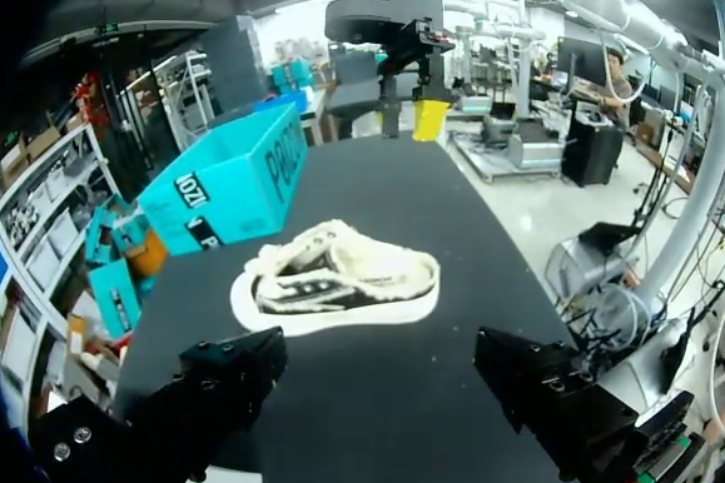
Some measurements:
Question: In the camera's image, would moving the teal shoebox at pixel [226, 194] straight to the left head it toward the shoe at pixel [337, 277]?
Answer: No

Question: Camera's view: is leftward or rightward the way to push the shoe so it ends up touching the teal shoebox?
Answer: Leftward

